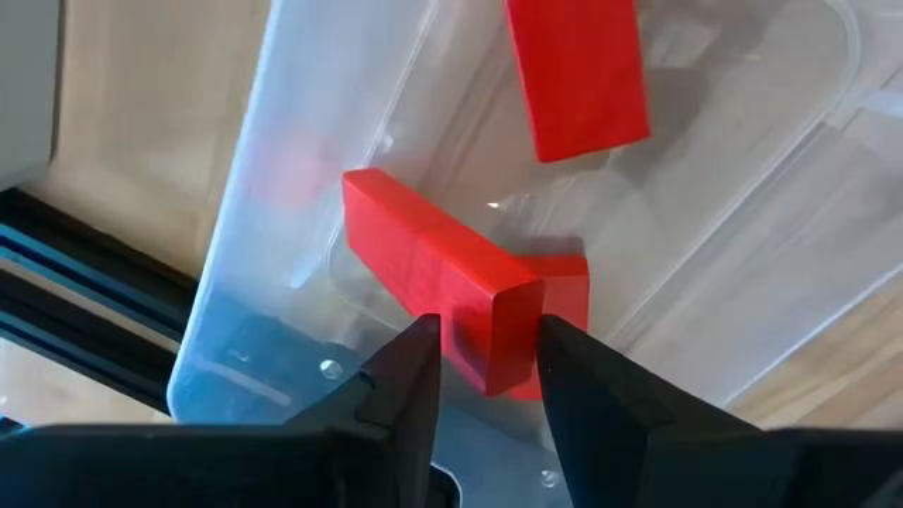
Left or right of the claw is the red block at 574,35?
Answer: right
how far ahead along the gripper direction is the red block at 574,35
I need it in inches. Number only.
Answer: 1.0
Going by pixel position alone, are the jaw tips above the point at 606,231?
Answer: no
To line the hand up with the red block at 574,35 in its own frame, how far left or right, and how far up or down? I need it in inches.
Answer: 0.7 right / 2.7 up
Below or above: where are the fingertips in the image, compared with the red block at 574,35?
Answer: below
